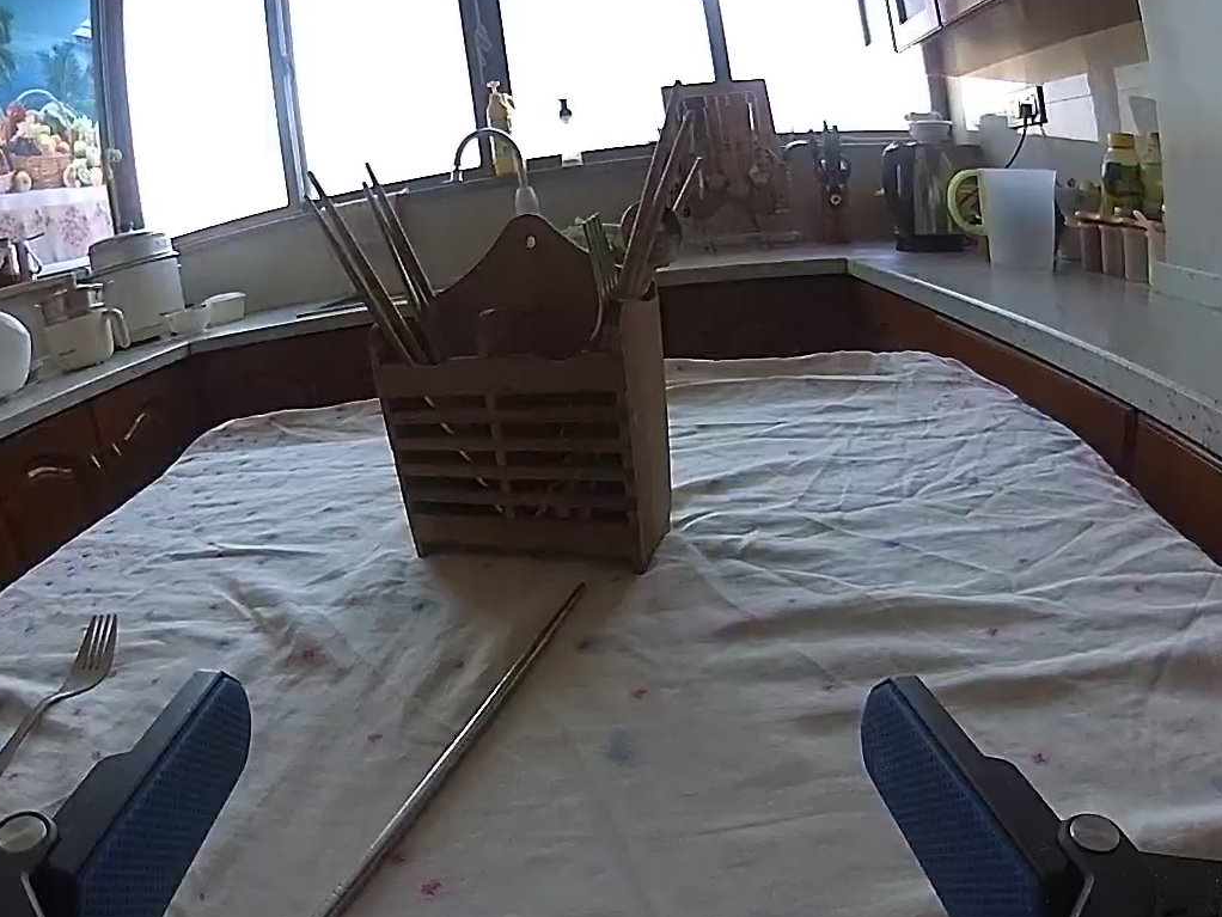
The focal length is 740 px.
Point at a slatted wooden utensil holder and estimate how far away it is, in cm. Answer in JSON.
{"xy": [532, 444], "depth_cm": 38.1}
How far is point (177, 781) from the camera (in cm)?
8.1
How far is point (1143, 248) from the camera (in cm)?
75.6
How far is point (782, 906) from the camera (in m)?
0.174
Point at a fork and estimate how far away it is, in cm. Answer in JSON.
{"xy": [101, 637], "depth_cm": 35.3}
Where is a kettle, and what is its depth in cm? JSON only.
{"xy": [917, 173], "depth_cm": 125.8}
